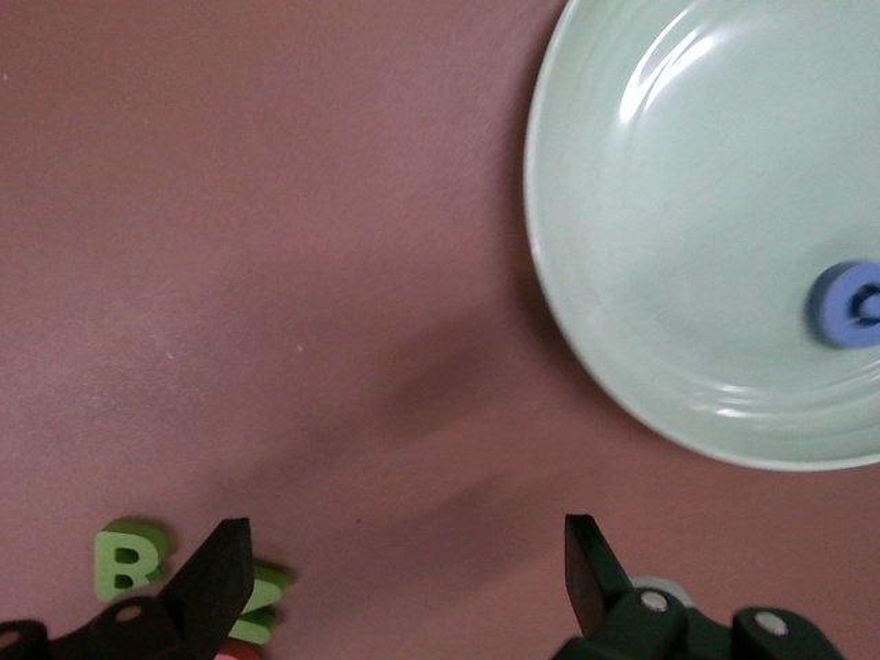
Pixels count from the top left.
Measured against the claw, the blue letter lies right.
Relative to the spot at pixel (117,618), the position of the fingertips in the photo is higher.
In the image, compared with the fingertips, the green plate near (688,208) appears higher.
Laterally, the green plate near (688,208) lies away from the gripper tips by 10 centimetres to the right.
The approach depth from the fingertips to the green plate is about 3 centimetres.
